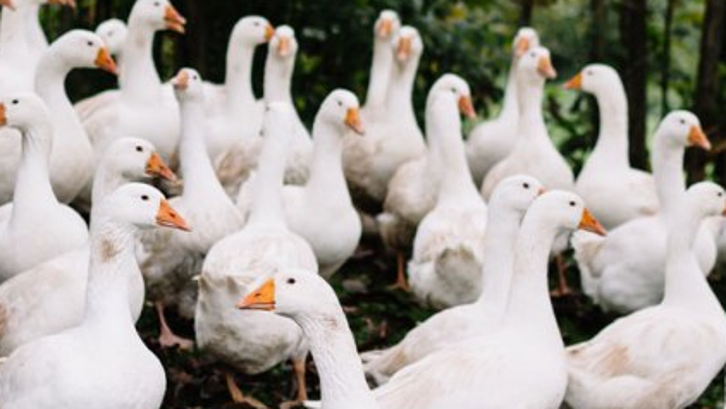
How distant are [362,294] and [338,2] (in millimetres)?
3427

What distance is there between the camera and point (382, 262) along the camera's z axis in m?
9.90

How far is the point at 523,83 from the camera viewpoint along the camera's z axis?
385 inches

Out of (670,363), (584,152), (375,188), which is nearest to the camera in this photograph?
(670,363)

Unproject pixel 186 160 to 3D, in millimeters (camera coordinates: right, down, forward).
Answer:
(-1006, -250, 8022)

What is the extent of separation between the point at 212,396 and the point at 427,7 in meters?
5.47

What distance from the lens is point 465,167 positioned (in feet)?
28.6

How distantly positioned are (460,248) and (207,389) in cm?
170

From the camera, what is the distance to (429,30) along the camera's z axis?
463 inches

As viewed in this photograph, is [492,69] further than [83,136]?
Yes

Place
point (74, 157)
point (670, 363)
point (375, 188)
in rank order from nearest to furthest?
1. point (670, 363)
2. point (74, 157)
3. point (375, 188)

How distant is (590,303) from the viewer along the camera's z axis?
30.8 feet

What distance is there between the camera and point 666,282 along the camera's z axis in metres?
7.46

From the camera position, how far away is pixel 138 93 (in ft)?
30.7

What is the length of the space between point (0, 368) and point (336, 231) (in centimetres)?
288

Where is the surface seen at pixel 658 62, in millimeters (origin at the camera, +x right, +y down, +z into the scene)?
(2689, -1292, 12810)

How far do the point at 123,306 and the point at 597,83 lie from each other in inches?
198

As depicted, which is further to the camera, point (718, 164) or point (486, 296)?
point (718, 164)

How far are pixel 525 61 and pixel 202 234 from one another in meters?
3.14

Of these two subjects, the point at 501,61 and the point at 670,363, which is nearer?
the point at 670,363

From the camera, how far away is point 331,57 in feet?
39.9

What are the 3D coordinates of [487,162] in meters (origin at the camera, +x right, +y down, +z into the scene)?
(0.93, -0.31, 10.49)

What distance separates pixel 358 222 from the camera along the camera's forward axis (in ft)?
27.2
